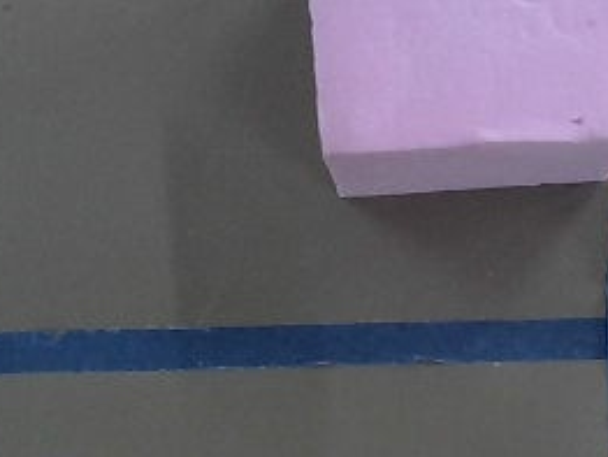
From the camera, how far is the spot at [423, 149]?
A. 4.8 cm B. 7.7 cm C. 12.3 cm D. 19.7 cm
D. 19.7 cm
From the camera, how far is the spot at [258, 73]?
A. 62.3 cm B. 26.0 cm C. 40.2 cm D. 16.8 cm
B. 26.0 cm
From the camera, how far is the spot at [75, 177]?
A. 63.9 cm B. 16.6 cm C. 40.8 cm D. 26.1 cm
D. 26.1 cm
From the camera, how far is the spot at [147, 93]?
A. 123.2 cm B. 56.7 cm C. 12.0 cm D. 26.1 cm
D. 26.1 cm
